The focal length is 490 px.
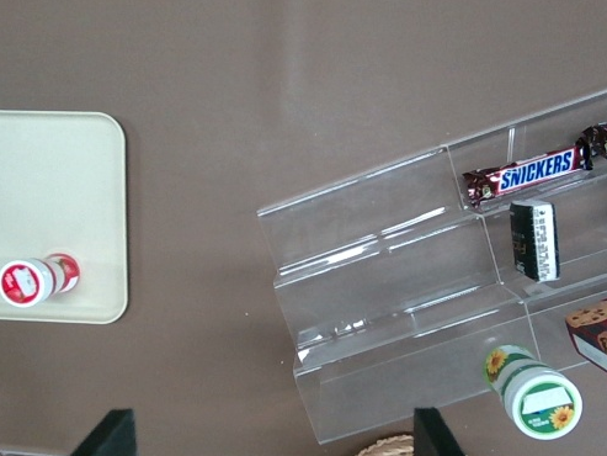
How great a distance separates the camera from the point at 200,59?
58.4cm

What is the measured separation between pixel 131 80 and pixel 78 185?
14.3cm

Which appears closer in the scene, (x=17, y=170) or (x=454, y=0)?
(x=454, y=0)

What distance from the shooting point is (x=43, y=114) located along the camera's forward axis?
0.61 metres

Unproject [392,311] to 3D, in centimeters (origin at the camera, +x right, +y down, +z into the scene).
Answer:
(10.9, 10.2, 59.5)

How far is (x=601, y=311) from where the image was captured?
0.42 metres

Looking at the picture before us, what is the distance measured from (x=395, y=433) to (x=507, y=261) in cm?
25.9

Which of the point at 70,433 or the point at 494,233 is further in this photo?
the point at 70,433

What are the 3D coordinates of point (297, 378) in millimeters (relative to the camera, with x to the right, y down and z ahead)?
(-7, 161, 514)

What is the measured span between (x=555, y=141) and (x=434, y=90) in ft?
0.50

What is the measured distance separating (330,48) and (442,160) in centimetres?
18.4

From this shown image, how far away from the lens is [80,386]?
25.06 inches

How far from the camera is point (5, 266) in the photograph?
55.8 centimetres

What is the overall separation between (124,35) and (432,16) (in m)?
0.36

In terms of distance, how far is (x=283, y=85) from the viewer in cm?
58.0

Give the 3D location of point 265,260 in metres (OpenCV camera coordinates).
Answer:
(-0.047, 0.040, 0.601)

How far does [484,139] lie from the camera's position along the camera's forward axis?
22.48 inches

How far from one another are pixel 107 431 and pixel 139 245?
0.51 m

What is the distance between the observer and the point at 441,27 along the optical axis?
0.56 meters

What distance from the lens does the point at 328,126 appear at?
1.909ft
